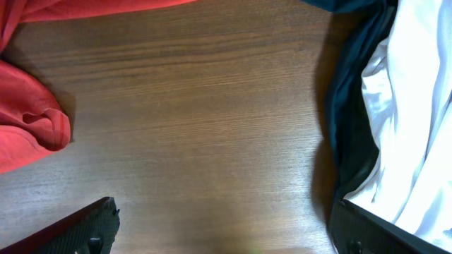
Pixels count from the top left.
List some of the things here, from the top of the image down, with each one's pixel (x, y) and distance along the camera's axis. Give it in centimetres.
1. white satin cloth: [407, 87], 22.1 cm
2. red cloth: [33, 125], 29.7 cm
3. dark teal cloth: [355, 152], 26.0 cm

